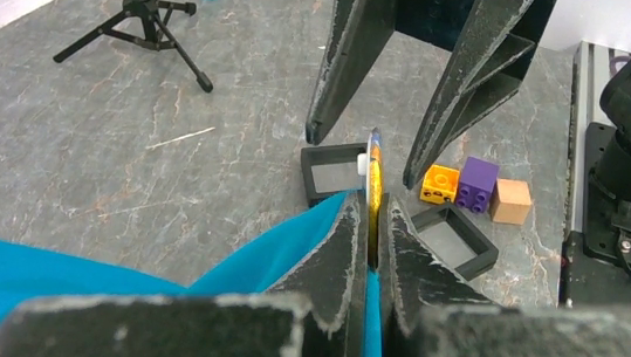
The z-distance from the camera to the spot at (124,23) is 26.9 inches.
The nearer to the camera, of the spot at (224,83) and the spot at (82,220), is the spot at (82,220).
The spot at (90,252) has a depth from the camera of 17.4 inches.
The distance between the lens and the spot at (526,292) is 16.2 inches.
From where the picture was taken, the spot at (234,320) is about 1.4 inches away.
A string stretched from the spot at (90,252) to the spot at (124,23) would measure 14.2 inches.
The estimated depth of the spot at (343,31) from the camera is 7.0 inches.
